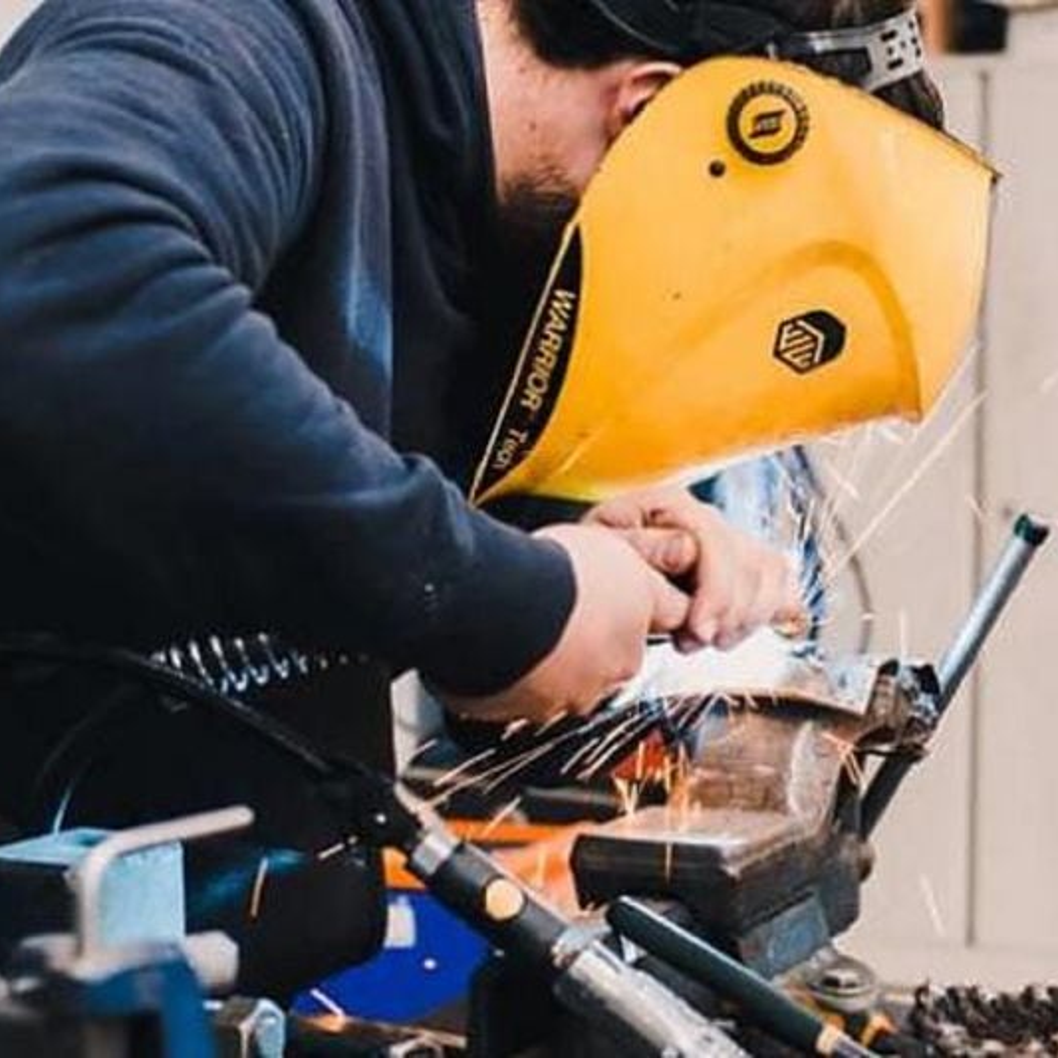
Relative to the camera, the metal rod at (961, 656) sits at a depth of 1.88 meters.
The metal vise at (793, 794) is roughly 0.13 meters across.
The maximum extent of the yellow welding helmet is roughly 0.30 meters.
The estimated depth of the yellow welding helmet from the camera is 1.66 meters.
